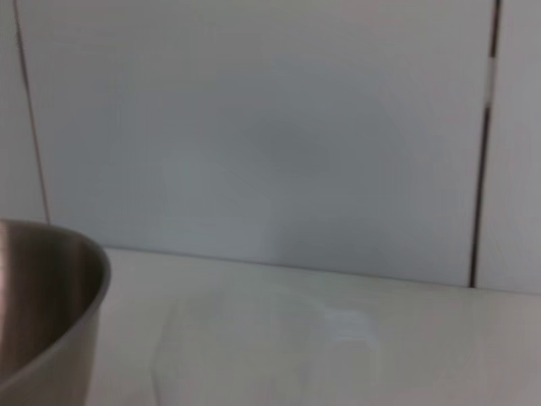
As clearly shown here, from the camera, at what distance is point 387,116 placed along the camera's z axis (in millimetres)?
393

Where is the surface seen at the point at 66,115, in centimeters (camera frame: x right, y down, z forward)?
(-19.8, -8.4, 48.7)

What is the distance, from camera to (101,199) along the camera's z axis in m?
0.502

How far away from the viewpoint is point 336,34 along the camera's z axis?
15.11 inches

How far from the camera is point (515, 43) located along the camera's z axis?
0.362 m

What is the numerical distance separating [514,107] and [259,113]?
0.193m

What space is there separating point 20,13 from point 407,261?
413 millimetres

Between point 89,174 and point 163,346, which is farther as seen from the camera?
point 89,174

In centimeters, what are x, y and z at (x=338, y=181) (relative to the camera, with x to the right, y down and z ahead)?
(5.1, -1.9, 42.0)

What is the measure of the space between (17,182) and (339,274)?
1.124 feet

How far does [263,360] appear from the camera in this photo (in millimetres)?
343

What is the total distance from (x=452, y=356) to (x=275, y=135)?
21.2 cm

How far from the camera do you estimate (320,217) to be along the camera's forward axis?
0.435 meters

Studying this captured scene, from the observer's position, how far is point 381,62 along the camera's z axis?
15.03 inches

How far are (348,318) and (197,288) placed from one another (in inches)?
5.29

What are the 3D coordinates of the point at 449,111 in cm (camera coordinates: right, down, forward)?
(12.7, -6.8, 37.9)

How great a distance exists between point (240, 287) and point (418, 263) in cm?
15.1

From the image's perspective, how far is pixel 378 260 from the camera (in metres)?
0.431

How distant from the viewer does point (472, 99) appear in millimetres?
373

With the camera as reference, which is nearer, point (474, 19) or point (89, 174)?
point (474, 19)
